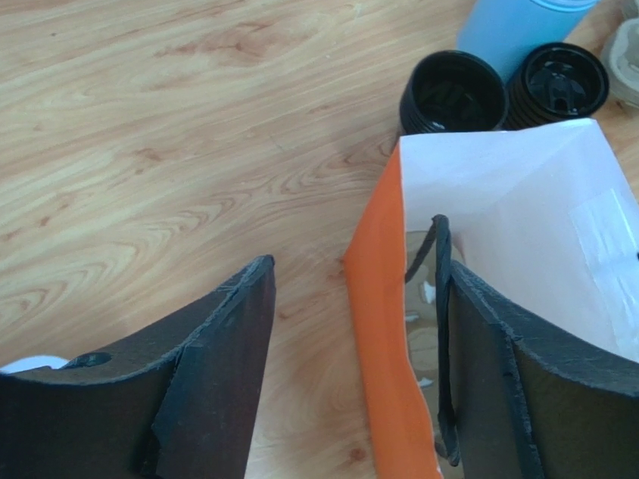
* **lateral move to align with the dark cup located at 453,97 (centimetres; use signs: + is left):** -9.2
* **end effector to the dark cup located at 453,97 axial (centimetres):** 31.6
